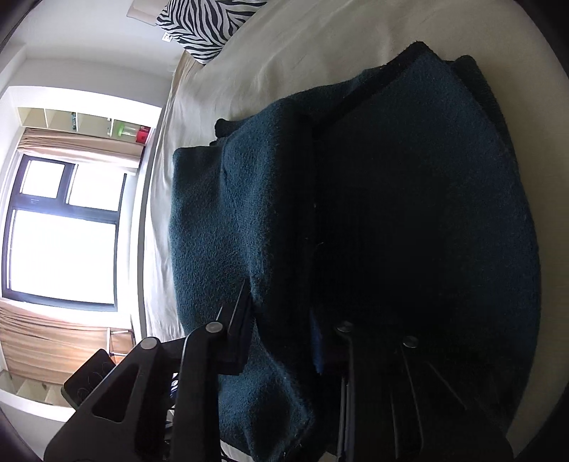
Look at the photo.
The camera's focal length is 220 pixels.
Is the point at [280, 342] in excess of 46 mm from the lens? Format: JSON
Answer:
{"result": true}
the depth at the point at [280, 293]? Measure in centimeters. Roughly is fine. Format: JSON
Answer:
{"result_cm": 9}
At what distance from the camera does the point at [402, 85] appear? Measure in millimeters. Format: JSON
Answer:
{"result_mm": 87}
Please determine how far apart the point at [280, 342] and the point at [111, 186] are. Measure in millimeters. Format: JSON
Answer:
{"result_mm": 2738}
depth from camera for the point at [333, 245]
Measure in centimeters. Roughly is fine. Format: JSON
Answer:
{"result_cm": 11}
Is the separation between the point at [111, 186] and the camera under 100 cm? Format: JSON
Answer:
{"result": false}
